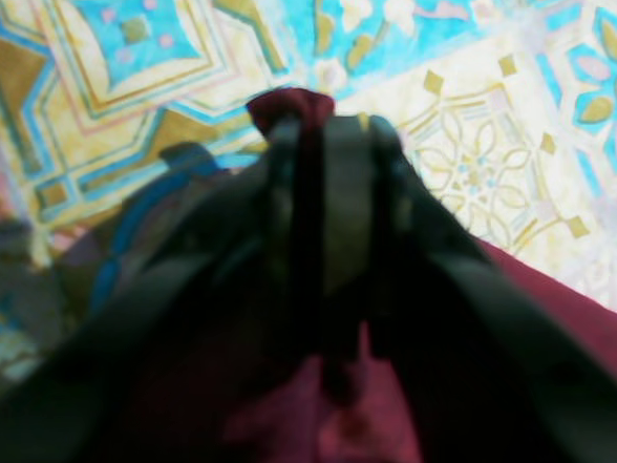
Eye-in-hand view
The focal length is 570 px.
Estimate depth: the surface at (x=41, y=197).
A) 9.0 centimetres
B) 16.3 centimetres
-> B) 16.3 centimetres
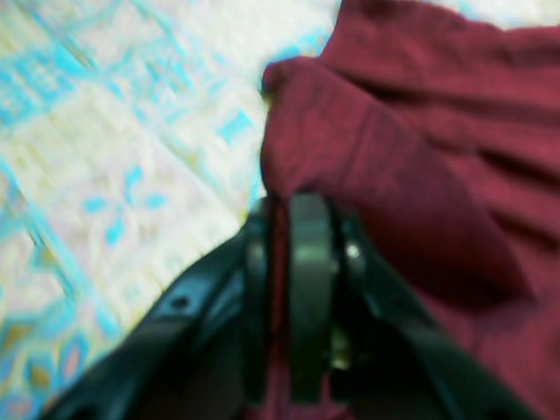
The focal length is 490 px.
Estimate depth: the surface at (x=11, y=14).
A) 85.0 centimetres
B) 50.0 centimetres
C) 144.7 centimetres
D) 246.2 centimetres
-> B) 50.0 centimetres
